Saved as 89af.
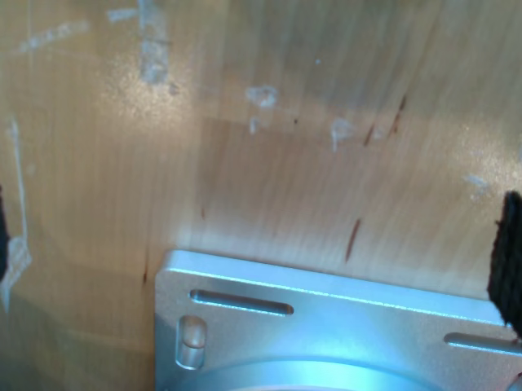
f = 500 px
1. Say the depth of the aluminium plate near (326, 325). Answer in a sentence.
Looking through the camera, the aluminium plate near (326, 325) is about 0.156 metres away.
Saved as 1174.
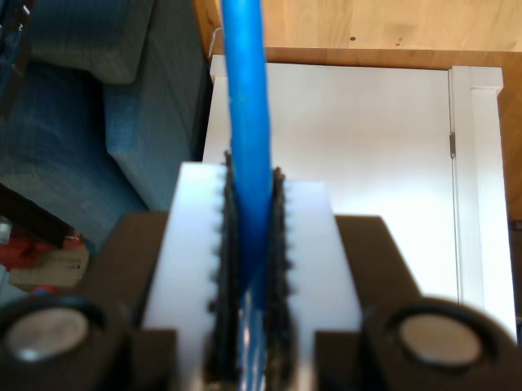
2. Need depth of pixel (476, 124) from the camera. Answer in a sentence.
The camera sees pixel (476, 124) at a depth of 1.778 metres.
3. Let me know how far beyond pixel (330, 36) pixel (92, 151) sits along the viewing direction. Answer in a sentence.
Pixel (92, 151) is farther from the camera than pixel (330, 36) by 0.344 metres.
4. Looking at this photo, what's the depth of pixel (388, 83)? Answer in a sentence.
In camera coordinates, pixel (388, 83) has a depth of 1.857 metres.
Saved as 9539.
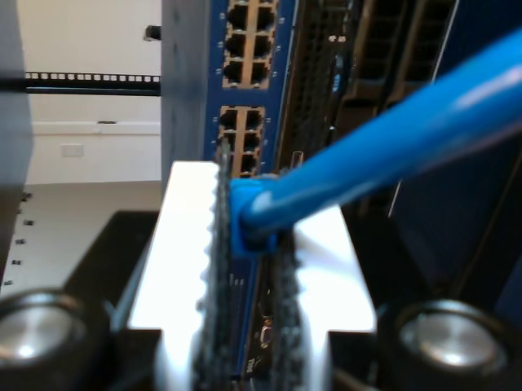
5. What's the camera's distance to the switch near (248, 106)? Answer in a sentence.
The camera sees the switch near (248, 106) at a depth of 0.273 metres.
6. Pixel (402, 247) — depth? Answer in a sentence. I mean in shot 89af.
The camera sees pixel (402, 247) at a depth of 0.144 metres.
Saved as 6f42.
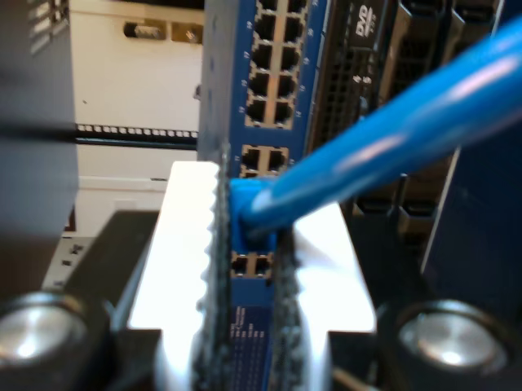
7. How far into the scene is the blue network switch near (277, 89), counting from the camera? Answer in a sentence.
The blue network switch near (277, 89) has a depth from the camera of 0.257 metres.
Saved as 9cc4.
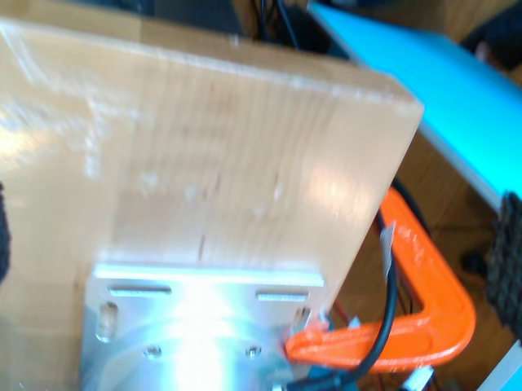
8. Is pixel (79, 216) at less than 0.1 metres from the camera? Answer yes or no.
no
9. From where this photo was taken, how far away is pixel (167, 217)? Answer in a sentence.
Pixel (167, 217) sits 0.251 metres from the camera.
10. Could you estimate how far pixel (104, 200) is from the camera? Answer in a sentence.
Pixel (104, 200) sits 0.239 metres from the camera.
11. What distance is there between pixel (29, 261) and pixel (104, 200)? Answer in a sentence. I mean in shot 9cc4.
Taking depth into account, pixel (29, 261) and pixel (104, 200) are 0.052 metres apart.
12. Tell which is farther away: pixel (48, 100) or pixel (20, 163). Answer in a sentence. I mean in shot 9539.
Out of pixel (48, 100) and pixel (20, 163), the one further from the camera is pixel (48, 100).
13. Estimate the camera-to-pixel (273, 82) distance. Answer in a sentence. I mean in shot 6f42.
Pixel (273, 82) lies at roughly 0.255 metres from the camera.
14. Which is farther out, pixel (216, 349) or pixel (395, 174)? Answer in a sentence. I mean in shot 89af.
Of the two, pixel (216, 349) and pixel (395, 174), the farther is pixel (216, 349).
